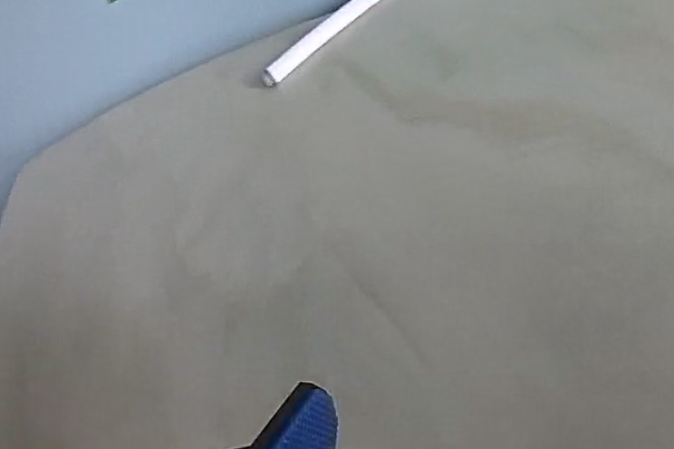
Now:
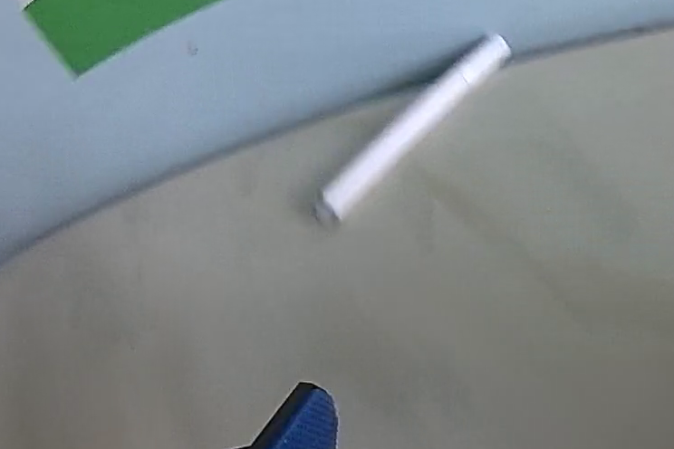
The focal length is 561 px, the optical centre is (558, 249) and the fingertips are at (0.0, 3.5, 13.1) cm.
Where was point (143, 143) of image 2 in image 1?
[150, 52]
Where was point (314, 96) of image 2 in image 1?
[269, 17]
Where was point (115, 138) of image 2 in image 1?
[131, 49]
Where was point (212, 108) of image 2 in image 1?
[200, 26]
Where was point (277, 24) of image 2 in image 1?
out of view
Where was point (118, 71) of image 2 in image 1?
out of view
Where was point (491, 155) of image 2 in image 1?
[387, 50]
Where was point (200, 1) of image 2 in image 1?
out of view
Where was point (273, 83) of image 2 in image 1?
[241, 7]
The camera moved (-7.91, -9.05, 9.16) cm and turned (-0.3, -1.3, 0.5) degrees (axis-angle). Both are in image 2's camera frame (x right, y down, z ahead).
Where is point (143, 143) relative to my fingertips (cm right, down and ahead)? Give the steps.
In image 1: (150, 52)
Lens distortion: too large to triangulate
Estimated depth ≈ 23.5 cm
Right of the camera ≈ -22.1 cm
Down from the camera ≈ -5.7 cm
Offset = (right, down, depth) − fingertips = (-22.1, -5.7, 23.5) − (0.0, 3.5, 13.1) = (-22.1, -9.2, 10.4) cm
Is that point where the fingertips would close? no
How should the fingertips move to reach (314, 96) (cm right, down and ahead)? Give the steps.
In image 1: (269, 17)
Lens distortion: too large to triangulate
Estimated depth ≈ 25.3 cm
Right of the camera ≈ -12.1 cm
Down from the camera ≈ -7.6 cm
Offset = (right, down, depth) − fingertips = (-12.1, -7.6, 25.3) − (0.0, 3.5, 13.1) = (-12.1, -11.1, 12.2) cm
Is that point where the fingertips would close? no
